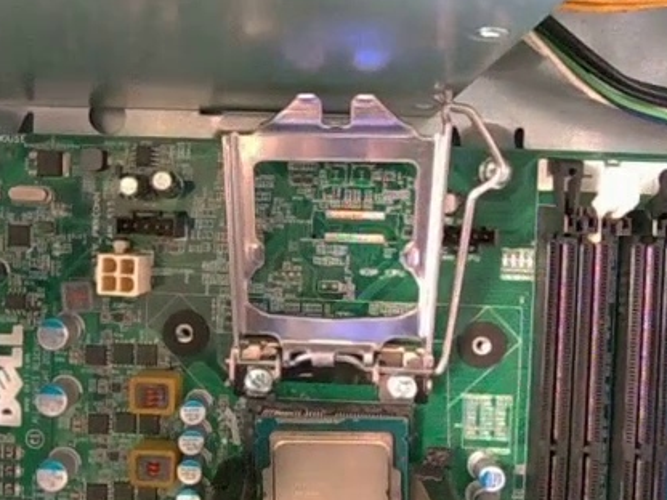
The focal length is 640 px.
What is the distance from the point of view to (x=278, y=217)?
16.0 cm

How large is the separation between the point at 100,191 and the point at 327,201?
58mm

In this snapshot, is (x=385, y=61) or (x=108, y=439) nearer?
(x=385, y=61)

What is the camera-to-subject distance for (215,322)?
16.1cm

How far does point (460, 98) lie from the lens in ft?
0.553

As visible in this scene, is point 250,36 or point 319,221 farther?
point 319,221

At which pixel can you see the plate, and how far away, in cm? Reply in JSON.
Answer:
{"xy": [339, 327], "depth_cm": 15.5}

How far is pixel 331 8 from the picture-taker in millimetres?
83

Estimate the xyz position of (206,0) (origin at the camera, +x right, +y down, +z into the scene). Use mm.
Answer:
(-17, -32, 81)

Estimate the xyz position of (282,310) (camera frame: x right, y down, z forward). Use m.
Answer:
(-0.013, 0.015, 0.161)

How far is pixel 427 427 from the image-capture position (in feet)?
0.536

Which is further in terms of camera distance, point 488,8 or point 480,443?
point 480,443

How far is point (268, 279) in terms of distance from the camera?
16.1 cm

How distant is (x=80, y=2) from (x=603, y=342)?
13.7 centimetres

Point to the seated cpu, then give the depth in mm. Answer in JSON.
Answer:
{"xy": [335, 492], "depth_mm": 155}

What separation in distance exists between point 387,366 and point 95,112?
0.103 metres

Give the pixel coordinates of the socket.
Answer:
(254, 499)

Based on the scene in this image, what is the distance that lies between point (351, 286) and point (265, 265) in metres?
0.022

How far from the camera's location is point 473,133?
166mm

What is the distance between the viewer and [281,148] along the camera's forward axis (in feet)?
0.441
